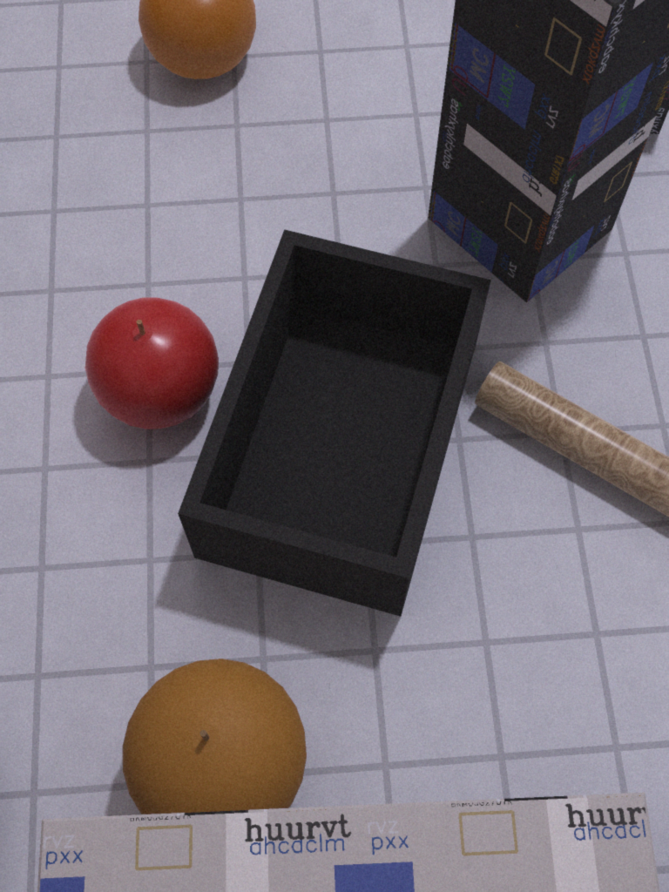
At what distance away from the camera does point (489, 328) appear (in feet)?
1.915

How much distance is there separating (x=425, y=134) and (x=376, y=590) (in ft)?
0.935

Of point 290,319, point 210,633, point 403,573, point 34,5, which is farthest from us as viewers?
point 34,5

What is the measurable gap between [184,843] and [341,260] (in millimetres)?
313

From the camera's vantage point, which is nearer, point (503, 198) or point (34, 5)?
point (503, 198)

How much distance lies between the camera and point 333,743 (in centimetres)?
49.6

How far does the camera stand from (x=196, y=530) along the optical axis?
0.490 m

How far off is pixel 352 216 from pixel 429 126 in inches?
3.03

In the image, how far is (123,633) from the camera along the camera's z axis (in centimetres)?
51.7

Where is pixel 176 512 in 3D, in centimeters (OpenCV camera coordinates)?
(-7.8, 3.3, 54.2)

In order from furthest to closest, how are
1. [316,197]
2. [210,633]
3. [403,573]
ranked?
[316,197] > [210,633] > [403,573]

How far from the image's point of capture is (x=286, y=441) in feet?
1.817

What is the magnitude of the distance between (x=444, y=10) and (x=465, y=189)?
177mm

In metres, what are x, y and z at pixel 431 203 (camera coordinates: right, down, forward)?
(0.053, -0.131, 0.598)

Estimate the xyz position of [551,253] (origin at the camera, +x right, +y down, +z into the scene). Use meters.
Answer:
(0.110, -0.098, 0.559)

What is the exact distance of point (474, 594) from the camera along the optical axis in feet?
1.721

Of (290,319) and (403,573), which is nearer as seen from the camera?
(403,573)

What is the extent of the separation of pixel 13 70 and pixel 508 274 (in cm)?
32.1

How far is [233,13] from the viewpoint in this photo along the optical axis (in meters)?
0.608

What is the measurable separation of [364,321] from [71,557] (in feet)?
0.628

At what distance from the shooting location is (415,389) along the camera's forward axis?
22.26 inches

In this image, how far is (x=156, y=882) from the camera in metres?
0.287
